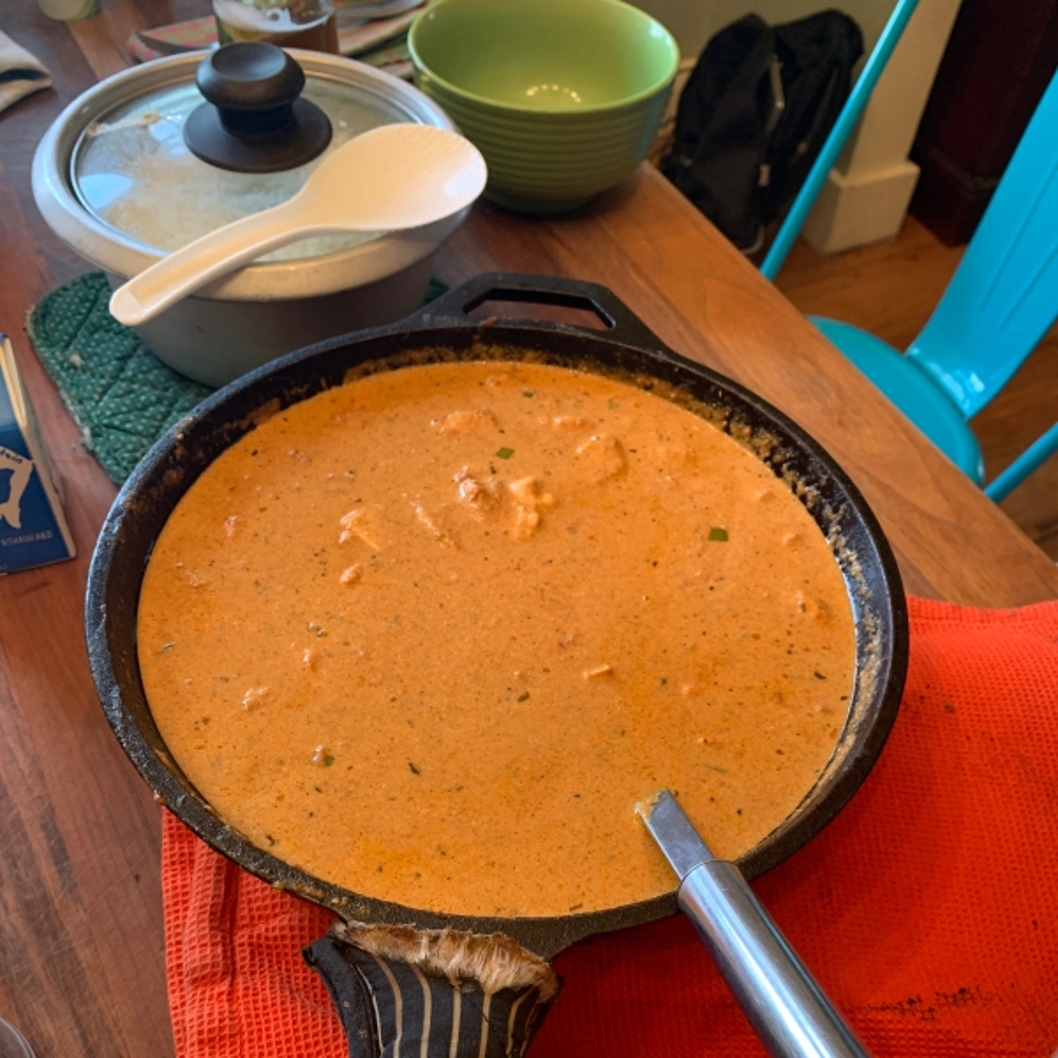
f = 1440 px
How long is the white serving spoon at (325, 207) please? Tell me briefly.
Looks like 7.0 inches.

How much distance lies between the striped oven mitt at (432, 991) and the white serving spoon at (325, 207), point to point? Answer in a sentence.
My estimate is 13.6 inches.

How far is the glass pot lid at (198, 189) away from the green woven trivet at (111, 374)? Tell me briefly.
Just about 4.0 inches.

